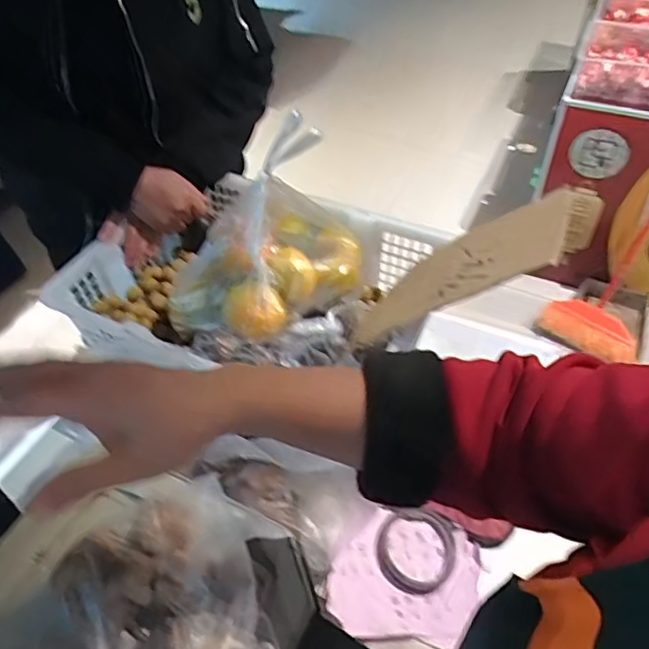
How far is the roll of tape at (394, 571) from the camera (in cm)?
68.7
